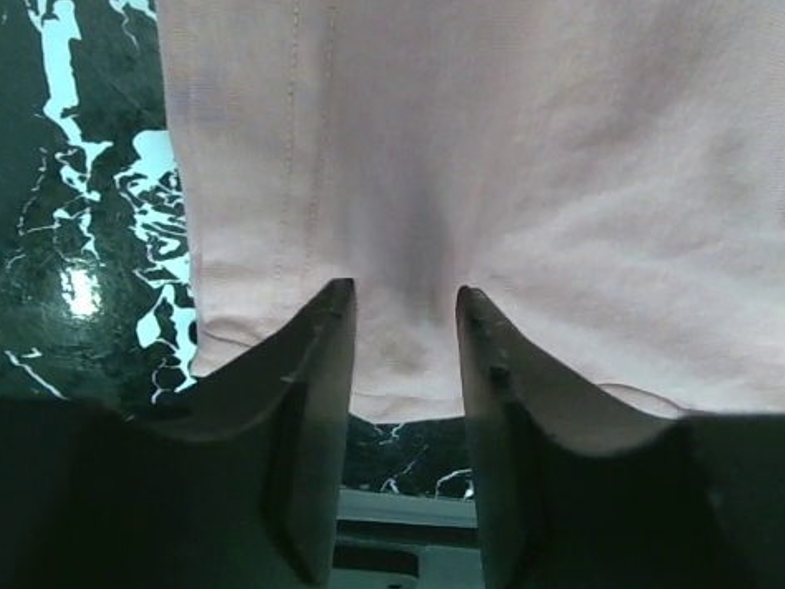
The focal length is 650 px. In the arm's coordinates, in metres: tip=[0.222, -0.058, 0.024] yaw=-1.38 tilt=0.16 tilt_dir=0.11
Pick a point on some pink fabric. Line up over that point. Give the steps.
Pink fabric: at (601, 70)
Spot straight below the gripper: (406, 260)
Gap right in the picture ≈ 0.038 m
Gap up in the picture ≈ 0.051 m
Picture right, in the arm's axes = (cos(yaw), sin(yaw)) = (cos(-1.38), sin(-1.38)) = (0.190, -0.982)
Picture up, in the arm's axes = (-sin(yaw), cos(yaw)) = (0.982, 0.190)
Move = gap right × picture right + gap up × picture up = 0.038 × (0.190, -0.982) + 0.051 × (0.982, 0.190) = (0.057, -0.028) m
Target = tip + move = (0.222, -0.058) + (0.057, -0.028) = (0.279, -0.086) m
Distance to move = √(0.057² + (-0.028)²) = 0.064 m
Lined up already (within 0.02 m)? 0.064 ≥ 0.02, so no
